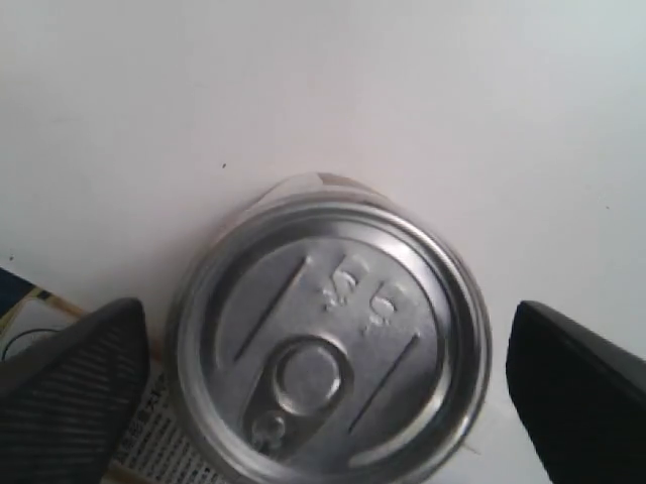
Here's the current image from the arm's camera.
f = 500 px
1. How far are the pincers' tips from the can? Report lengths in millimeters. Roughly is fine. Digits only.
11
